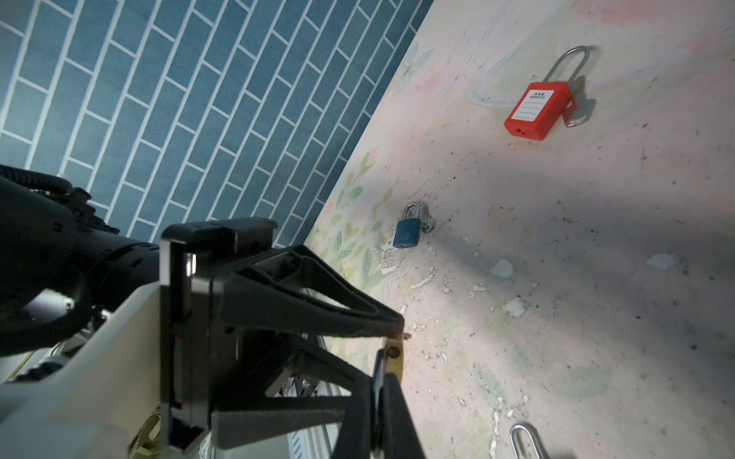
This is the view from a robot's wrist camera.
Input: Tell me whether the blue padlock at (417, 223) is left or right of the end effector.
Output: Right.
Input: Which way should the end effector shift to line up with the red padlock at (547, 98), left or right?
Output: Right.
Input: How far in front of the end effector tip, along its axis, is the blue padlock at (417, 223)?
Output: 251 mm.
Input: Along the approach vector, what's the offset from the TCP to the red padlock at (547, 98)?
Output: 212 mm.
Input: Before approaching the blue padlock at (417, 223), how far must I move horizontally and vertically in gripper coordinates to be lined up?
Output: Right: 61 mm, down: 48 mm.
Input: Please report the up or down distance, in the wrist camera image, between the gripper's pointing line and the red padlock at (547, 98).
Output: Up: 90 mm.
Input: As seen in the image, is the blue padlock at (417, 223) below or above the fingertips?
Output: Above.
